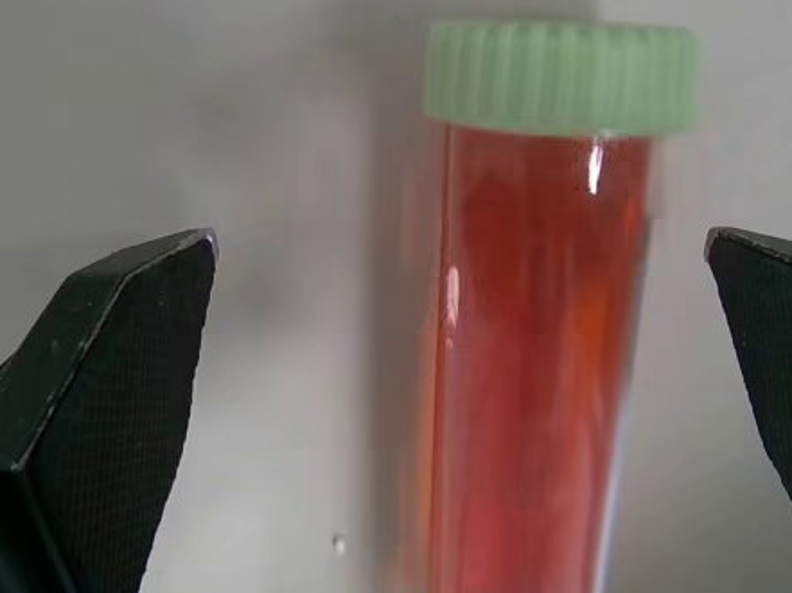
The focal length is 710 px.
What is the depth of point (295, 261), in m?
0.116
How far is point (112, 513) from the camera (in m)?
0.067
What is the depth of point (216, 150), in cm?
11.1
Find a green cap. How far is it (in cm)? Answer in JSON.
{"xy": [545, 78], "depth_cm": 8.8}
